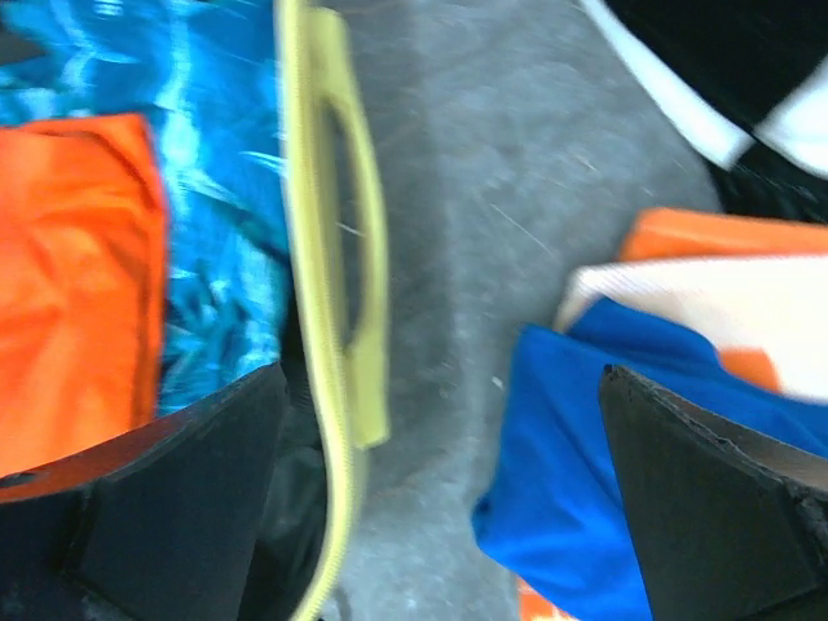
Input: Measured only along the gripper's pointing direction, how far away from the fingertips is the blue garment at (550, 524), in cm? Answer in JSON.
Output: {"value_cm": 1.1}
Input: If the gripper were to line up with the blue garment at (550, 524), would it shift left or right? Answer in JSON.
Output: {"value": "right"}
